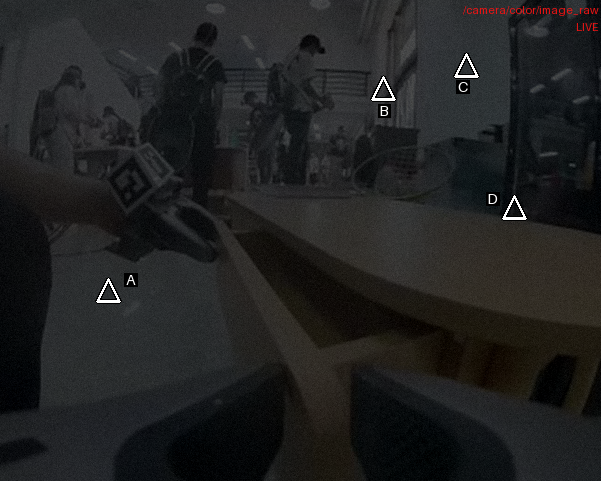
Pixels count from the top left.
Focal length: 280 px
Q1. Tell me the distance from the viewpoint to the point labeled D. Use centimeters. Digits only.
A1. 63.9

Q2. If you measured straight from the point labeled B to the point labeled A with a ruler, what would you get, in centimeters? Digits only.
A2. 581.6

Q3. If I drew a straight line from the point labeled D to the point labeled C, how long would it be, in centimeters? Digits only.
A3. 233.3

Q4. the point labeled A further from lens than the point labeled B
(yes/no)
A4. No.

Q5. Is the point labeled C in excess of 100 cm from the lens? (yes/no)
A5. Yes.

